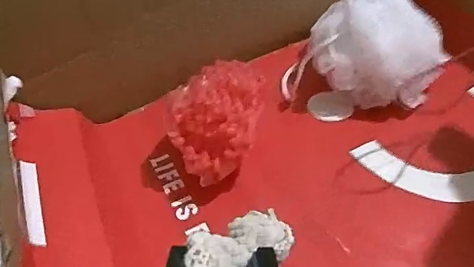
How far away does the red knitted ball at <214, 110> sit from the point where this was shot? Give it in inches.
The camera is 8.3 inches from the red knitted ball at <214, 110>.

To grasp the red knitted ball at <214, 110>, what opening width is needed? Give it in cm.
Close to 5.9 centimetres.

